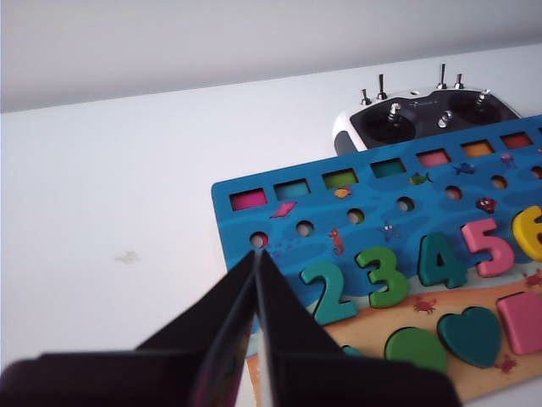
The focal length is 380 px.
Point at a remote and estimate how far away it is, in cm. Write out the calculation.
Location: (423, 119)
Endpoints: (336, 121), (486, 90)
Span in the image = sqrt((486 - 336)**2 + (121 - 90)**2) = 153 px
Actual span ~ 14.2 cm
Depth = focal length * actual span / span in the image = 380 * 14.2 / 153 = 35.3 cm
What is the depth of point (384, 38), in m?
0.56
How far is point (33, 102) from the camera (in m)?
0.49
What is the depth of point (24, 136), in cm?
45.6
